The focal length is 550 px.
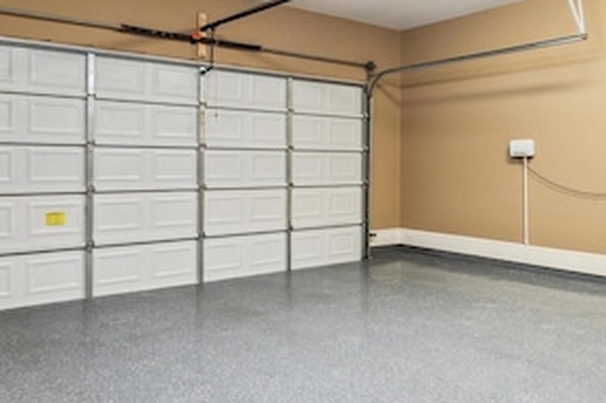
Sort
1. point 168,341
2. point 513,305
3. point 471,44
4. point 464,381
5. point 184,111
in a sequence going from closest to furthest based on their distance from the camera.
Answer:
point 464,381, point 168,341, point 513,305, point 184,111, point 471,44

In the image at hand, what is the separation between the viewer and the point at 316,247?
267 inches

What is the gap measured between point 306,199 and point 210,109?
5.35ft

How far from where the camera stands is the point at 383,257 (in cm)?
718

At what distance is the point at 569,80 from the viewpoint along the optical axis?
5718 mm

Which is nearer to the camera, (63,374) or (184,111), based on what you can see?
(63,374)

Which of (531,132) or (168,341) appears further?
(531,132)

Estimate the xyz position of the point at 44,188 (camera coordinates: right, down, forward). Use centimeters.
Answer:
(-224, -12, 489)

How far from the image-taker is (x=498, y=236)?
21.2 ft

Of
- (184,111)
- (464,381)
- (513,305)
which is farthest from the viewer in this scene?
(184,111)

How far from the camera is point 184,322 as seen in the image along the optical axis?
4254mm

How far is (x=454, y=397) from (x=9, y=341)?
293 cm

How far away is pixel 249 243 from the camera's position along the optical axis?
20.3 feet

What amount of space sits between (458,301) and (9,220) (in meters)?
3.89

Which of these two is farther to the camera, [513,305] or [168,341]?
[513,305]

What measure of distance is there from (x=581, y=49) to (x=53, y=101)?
5.20 metres

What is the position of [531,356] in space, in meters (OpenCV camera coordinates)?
(1.42, 0.95, 3.37)

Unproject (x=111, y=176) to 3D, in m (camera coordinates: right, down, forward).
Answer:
(-1.78, -0.24, 5.24)

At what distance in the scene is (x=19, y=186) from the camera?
4.79 m

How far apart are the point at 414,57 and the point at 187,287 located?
4348 millimetres

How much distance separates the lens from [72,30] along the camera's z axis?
5.07 m

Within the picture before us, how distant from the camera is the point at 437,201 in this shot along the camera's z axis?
23.6 ft

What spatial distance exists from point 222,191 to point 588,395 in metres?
4.11
